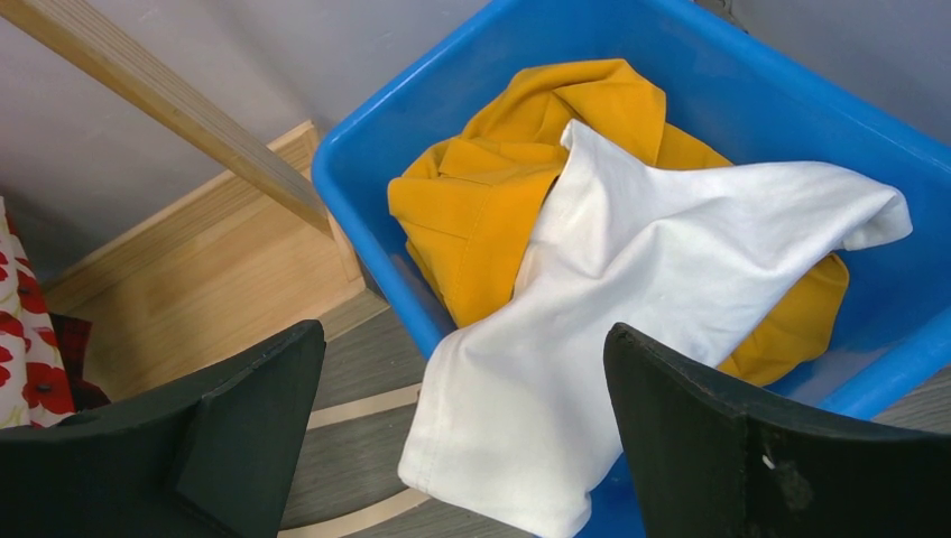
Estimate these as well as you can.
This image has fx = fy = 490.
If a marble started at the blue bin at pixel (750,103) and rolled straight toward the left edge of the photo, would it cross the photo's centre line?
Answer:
yes
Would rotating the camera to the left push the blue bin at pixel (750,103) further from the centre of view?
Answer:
yes
